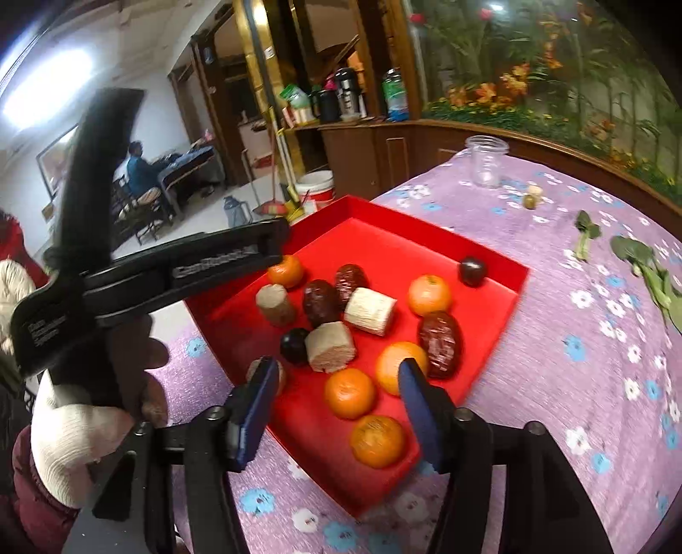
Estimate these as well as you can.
closer to camera: pixel (x=146, y=120) or pixel (x=137, y=204)? Pixel (x=137, y=204)
whats closer to the camera pixel (x=144, y=425) or pixel (x=306, y=178) Pixel (x=144, y=425)
Camera-to-pixel (x=296, y=145) range in metres? Roughly is fine. 1.8 metres
Which is nearest the camera out of pixel (x=308, y=250) and pixel (x=391, y=372)? Pixel (x=391, y=372)
